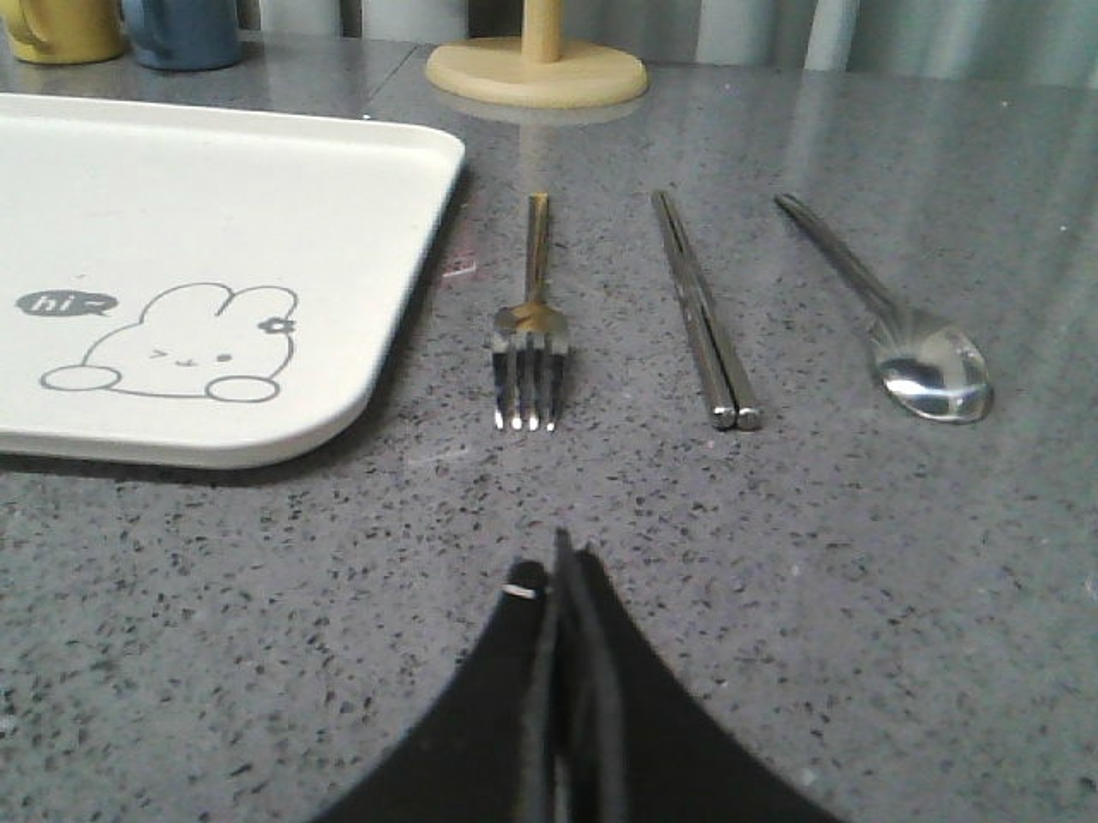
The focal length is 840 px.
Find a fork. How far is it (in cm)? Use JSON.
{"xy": [527, 330], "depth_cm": 25.5}
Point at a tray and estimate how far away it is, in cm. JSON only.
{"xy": [211, 264], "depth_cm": 31.1}
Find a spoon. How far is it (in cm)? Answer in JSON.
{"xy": [929, 364], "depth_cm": 26.9}
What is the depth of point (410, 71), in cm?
57.2
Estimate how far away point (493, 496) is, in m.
0.215
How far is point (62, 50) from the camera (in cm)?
53.0
